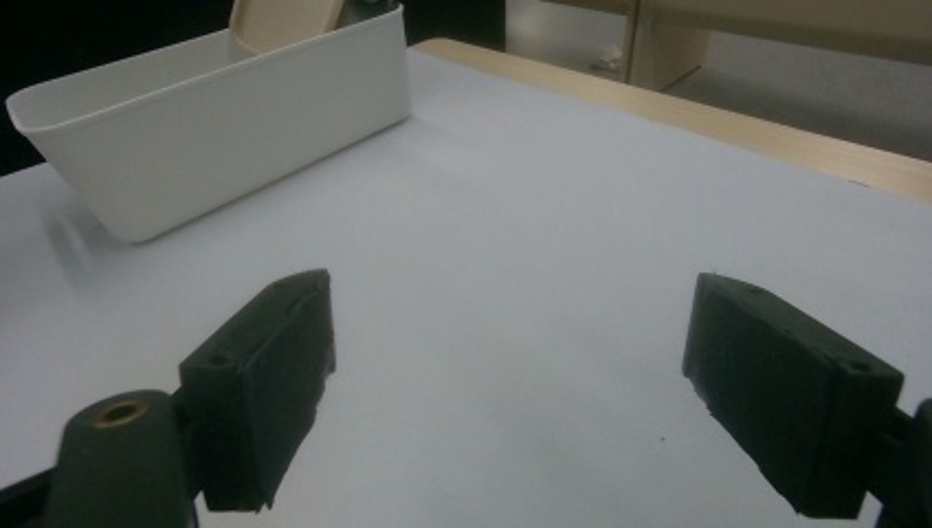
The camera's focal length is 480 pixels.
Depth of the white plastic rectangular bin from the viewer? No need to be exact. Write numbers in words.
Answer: Twelve inches.
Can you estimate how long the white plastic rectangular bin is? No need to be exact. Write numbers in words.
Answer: Ten inches.
